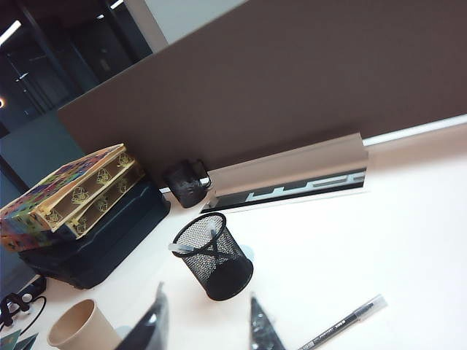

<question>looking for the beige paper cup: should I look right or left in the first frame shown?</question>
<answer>left</answer>
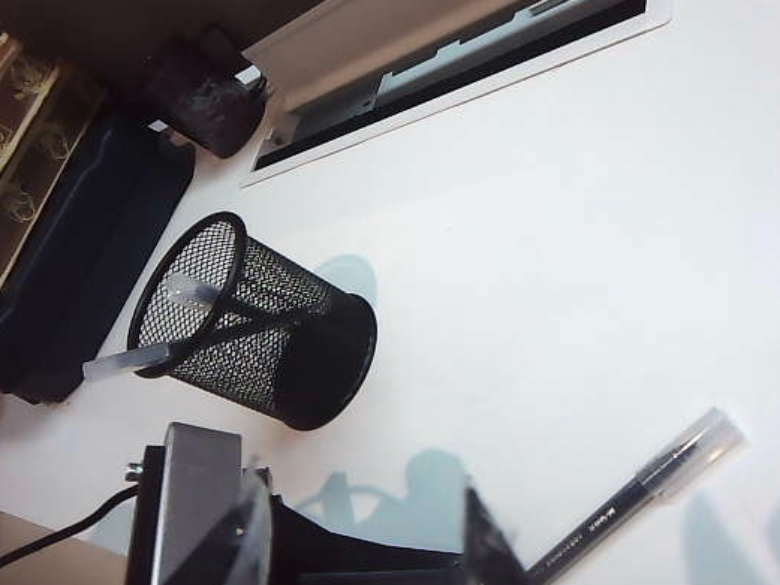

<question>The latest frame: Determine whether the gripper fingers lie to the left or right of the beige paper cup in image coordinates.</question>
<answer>right</answer>
